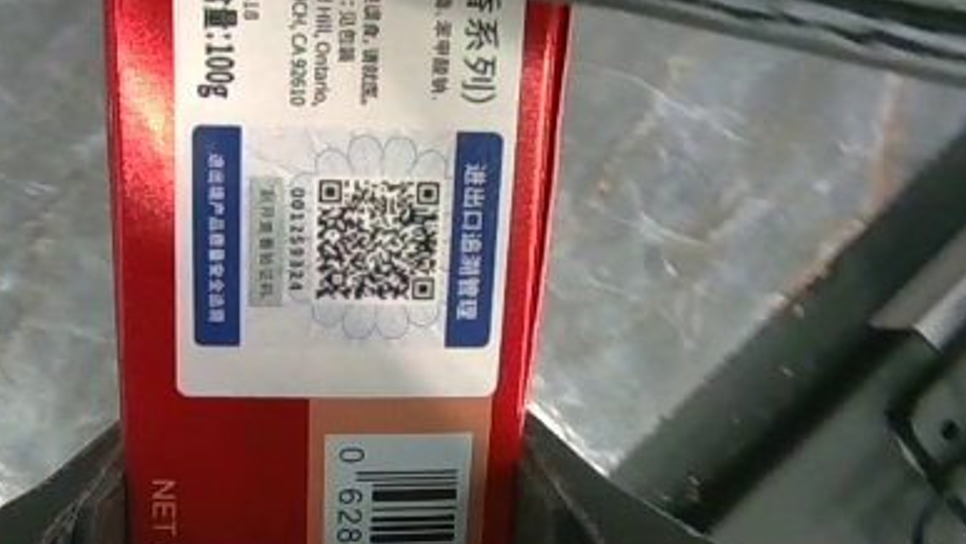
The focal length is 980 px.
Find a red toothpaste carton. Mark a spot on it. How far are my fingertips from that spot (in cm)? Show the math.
Where the fingertips would meet: pixel (328, 425), depth: about 14.9 cm
Red toothpaste carton: pixel (333, 123), depth: about 10.2 cm
Forward = object depth - fingertip depth = 10.2 - 14.9 = -4.7 cm
Right of the fingertips: about 0.1 cm
Down from the fingertips: about -3.7 cm
Distance = sqrt(forward^2 + right^2 + down^2) = sqrt((-4.7)^2 + 0.1^2 + (-3.7)^2) = 6.0 cm
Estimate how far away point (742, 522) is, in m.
0.30
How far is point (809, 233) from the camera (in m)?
0.29
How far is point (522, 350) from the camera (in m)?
0.11
